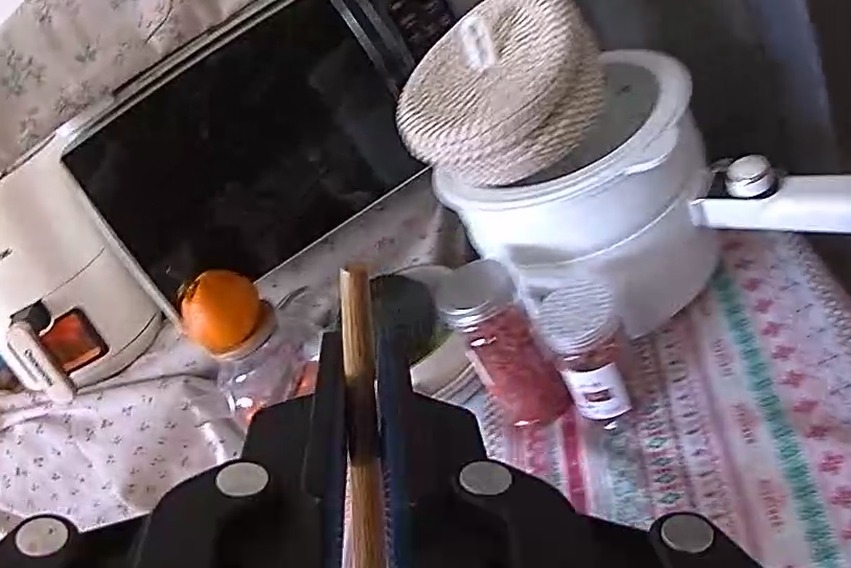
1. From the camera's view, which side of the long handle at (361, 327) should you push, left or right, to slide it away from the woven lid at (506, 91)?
Right.
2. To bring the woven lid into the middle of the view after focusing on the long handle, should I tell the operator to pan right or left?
Right.
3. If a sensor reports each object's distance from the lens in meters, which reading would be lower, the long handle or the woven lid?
The long handle.
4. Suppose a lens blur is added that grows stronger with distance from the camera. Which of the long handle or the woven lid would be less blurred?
The long handle.
